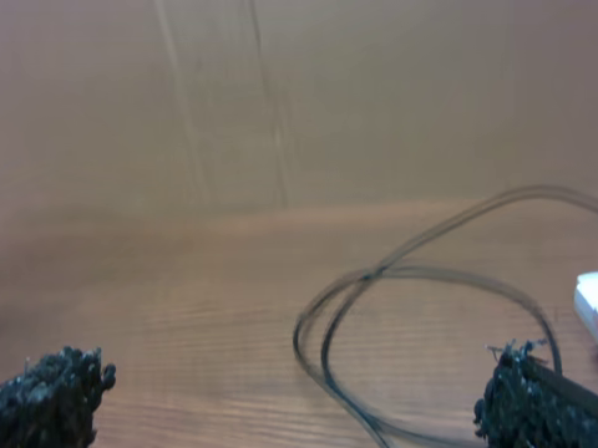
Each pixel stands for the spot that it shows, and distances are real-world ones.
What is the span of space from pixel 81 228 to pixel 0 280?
171 mm

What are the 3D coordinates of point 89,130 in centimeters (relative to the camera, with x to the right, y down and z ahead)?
(-35.2, -15.8, 67.4)

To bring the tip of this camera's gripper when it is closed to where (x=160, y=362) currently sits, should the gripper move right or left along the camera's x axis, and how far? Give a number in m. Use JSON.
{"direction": "left", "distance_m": 0.131}

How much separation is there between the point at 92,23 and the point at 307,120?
35.2 cm

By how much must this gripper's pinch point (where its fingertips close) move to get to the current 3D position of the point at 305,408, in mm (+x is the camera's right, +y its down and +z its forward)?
(5, 107, 213)

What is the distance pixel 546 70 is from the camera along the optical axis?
0.51 meters

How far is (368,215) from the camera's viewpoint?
0.60m

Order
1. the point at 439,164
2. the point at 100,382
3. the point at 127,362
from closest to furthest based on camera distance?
the point at 100,382 → the point at 127,362 → the point at 439,164

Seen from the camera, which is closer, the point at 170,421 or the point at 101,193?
the point at 170,421

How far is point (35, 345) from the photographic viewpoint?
0.43 m

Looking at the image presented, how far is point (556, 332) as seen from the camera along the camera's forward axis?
33.5cm

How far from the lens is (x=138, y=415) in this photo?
328 millimetres

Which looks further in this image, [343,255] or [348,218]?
[348,218]

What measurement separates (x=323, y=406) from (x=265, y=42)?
472 millimetres

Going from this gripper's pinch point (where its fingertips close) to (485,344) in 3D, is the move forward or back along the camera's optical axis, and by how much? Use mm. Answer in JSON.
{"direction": "forward", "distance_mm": 243}

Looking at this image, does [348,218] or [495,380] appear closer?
[495,380]

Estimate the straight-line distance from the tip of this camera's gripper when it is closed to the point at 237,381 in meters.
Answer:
0.27

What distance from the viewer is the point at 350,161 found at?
61.0cm

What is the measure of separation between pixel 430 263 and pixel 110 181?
0.55 metres

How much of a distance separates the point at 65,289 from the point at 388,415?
456mm

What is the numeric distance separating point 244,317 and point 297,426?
0.479 feet

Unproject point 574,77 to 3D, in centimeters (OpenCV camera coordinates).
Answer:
(35.0, -18.6, 50.6)

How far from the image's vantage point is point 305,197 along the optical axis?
0.65 meters

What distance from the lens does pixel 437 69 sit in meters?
0.53

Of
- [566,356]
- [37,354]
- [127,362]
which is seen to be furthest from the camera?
[37,354]

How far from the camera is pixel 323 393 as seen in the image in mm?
318

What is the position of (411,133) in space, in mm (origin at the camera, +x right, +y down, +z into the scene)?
(161, -129, 576)
